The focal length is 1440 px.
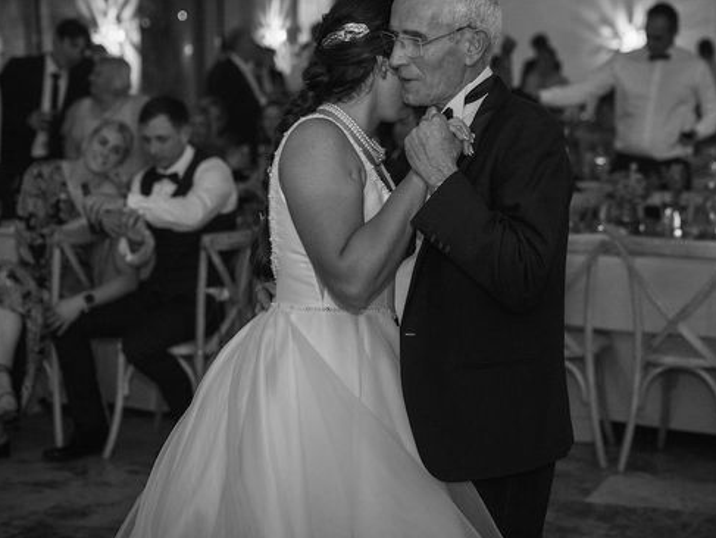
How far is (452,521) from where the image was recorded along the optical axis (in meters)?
2.40

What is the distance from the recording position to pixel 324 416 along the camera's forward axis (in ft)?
8.06

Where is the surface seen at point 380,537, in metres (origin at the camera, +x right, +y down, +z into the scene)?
(0.04, 0.44, 2.37)

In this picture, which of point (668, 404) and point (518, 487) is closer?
point (518, 487)

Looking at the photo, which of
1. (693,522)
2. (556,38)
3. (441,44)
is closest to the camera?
(441,44)

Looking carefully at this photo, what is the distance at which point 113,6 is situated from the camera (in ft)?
42.5

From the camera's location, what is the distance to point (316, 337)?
2.56 meters

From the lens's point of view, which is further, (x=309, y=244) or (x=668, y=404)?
(x=668, y=404)

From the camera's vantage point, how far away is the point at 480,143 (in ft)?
7.63

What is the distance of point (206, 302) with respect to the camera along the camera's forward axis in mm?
5257

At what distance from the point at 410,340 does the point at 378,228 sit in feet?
0.64

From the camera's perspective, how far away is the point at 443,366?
7.72ft

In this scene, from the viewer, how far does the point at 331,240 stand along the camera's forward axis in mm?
2408

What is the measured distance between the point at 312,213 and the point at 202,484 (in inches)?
19.7

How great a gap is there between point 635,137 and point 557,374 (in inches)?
221

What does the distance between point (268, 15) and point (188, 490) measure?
13175 mm

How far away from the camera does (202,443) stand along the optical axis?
8.28ft

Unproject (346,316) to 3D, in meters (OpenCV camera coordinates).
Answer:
(-0.02, 0.09, 2.58)

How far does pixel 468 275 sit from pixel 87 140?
370cm

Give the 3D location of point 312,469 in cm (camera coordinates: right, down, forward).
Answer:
(-8, 34, 242)

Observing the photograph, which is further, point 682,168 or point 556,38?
point 556,38

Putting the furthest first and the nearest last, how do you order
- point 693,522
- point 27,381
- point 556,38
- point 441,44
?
point 556,38
point 27,381
point 693,522
point 441,44

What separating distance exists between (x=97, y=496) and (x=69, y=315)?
819 mm
